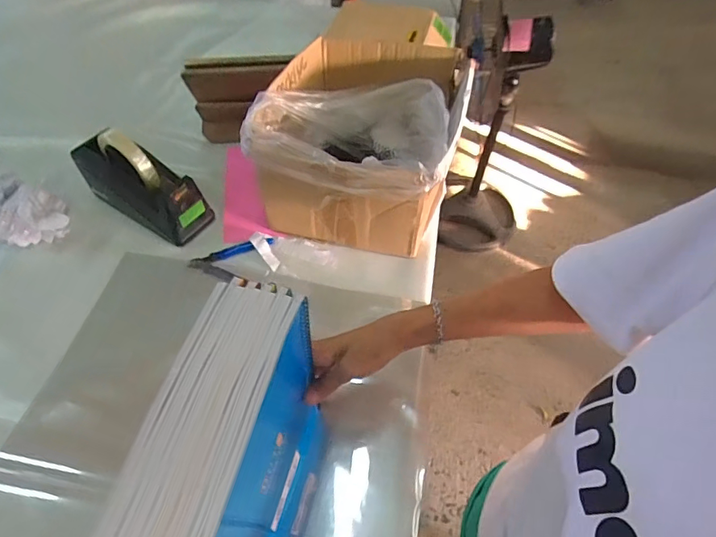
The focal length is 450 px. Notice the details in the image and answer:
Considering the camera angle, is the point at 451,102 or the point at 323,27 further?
the point at 323,27

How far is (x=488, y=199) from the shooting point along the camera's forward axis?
1.727m

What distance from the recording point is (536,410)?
1.310 meters

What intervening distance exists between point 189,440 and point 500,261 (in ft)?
4.709

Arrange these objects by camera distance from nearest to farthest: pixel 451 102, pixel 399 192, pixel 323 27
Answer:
pixel 399 192
pixel 451 102
pixel 323 27

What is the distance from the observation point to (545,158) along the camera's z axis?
1.878 meters

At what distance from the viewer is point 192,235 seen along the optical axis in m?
0.667

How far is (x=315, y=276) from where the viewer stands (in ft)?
2.074

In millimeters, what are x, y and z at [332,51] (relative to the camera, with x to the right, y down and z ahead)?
(-40, -338, 705)

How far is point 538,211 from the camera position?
1.735 m

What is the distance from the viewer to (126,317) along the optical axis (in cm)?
61.2

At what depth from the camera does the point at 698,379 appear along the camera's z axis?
22.2cm

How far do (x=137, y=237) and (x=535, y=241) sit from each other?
1.394 m

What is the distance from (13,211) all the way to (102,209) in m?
0.111

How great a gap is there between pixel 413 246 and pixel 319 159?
192 millimetres

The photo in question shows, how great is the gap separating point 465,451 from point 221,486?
111.5 cm

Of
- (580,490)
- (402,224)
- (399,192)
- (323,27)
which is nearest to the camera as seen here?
(580,490)

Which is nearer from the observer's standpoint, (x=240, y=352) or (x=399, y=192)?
(x=240, y=352)

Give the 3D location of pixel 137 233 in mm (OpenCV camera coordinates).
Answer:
(-326, -51, 671)

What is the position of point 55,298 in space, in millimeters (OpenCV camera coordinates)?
(-404, 40, 604)

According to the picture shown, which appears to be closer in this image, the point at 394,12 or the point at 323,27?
the point at 394,12

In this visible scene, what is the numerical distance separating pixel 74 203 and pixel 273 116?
13.84 inches

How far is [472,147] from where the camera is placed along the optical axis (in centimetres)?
188.4
